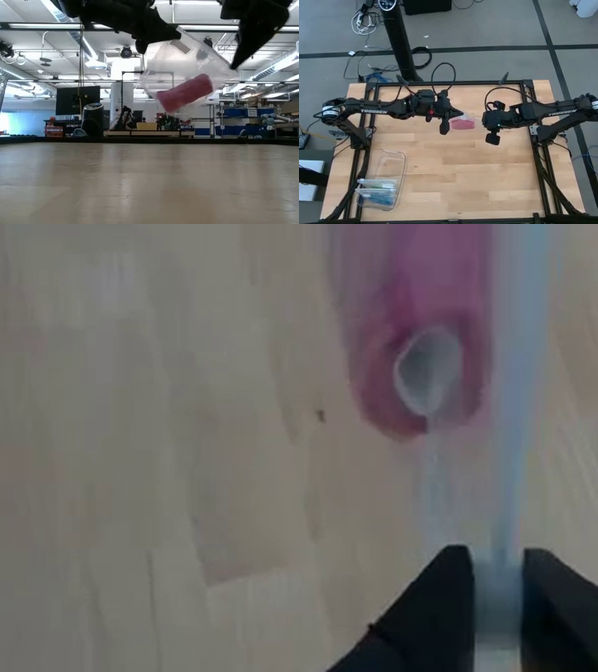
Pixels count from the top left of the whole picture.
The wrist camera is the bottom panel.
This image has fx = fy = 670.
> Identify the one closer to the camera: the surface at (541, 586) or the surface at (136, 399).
the surface at (541, 586)
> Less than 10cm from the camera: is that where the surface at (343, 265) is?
no
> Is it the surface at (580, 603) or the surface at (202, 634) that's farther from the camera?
the surface at (202, 634)
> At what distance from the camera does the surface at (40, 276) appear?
about 30.0cm
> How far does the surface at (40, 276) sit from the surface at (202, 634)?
about 16.1cm
